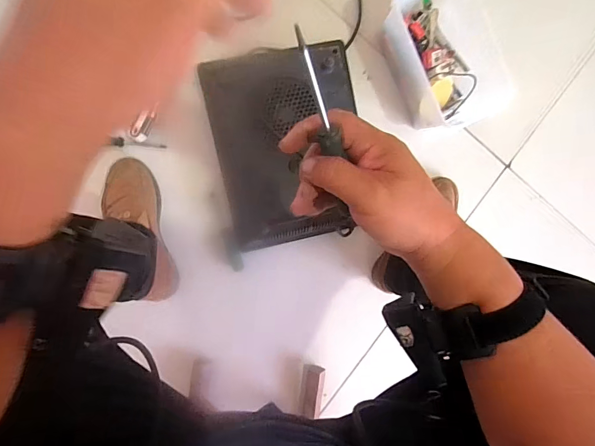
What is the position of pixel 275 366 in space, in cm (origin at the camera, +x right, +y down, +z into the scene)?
(-4.5, 29.1, 77.7)

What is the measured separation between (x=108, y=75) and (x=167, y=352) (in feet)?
2.186

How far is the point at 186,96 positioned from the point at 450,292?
581 millimetres

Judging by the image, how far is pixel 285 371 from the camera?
2.547 feet

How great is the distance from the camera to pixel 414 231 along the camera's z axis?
0.825ft

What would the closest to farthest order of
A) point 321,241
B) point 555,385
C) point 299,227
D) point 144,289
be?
point 555,385 → point 144,289 → point 299,227 → point 321,241

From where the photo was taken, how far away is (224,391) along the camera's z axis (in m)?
0.759

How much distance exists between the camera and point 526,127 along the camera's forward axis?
790mm

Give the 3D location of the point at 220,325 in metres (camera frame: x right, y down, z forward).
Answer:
(-0.153, 0.203, 0.761)

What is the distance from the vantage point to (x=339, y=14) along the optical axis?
710 mm

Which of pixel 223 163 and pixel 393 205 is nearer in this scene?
pixel 393 205

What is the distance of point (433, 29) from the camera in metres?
0.688

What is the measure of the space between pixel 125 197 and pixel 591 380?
0.647 m

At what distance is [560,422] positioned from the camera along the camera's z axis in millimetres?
239

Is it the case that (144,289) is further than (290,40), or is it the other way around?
(290,40)

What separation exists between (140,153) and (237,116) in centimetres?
18.8

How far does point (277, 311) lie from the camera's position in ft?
2.555

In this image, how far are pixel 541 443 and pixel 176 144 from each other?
2.155 ft

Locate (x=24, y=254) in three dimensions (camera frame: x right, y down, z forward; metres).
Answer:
(-0.122, 0.014, 0.172)

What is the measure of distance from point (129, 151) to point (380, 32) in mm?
520

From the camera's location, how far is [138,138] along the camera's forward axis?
0.666m

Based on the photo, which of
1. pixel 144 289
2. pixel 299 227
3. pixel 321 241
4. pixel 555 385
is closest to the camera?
pixel 555 385

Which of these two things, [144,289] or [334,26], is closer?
[144,289]
